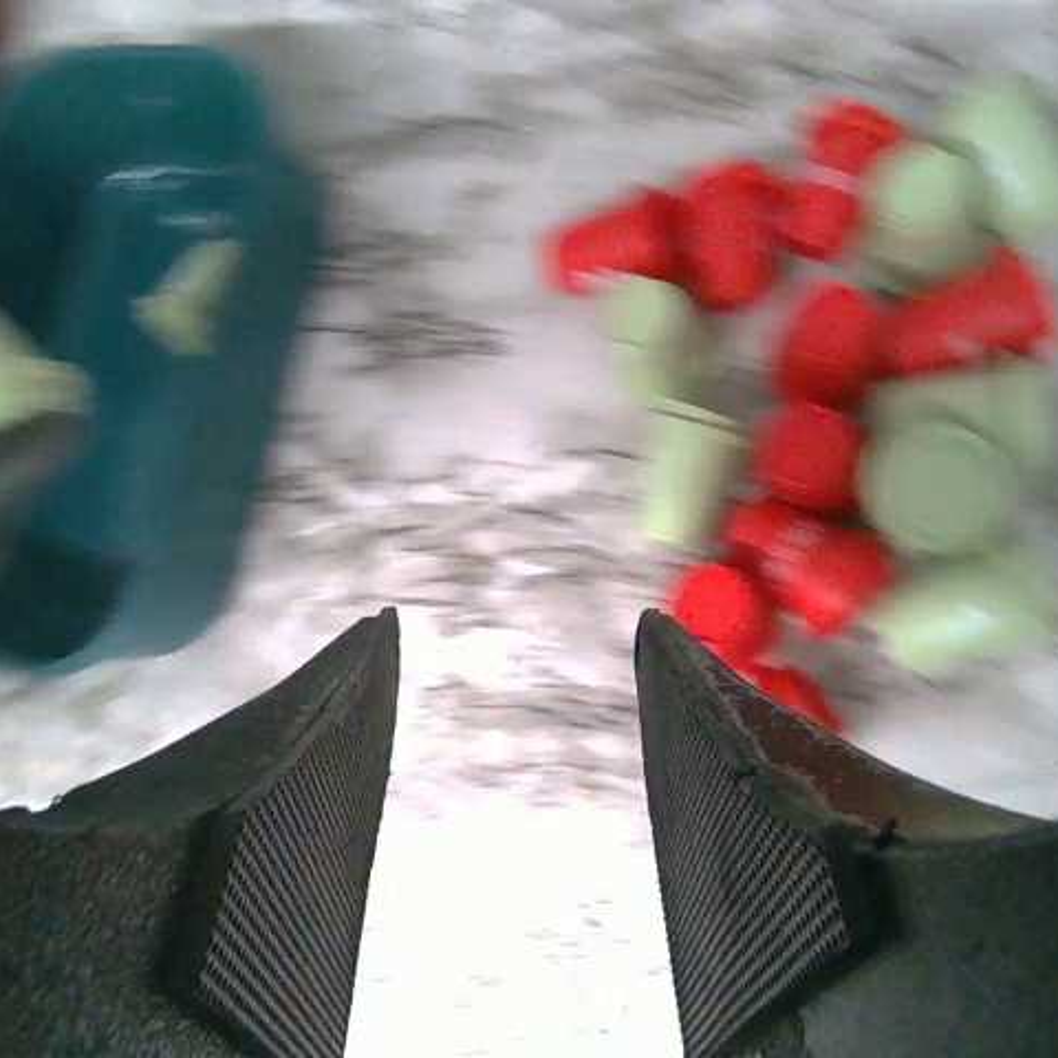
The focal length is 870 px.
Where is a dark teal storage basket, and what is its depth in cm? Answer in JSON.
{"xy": [111, 159], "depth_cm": 39.9}
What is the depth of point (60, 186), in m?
0.394
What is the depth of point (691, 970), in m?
0.100
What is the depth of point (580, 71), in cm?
34.2
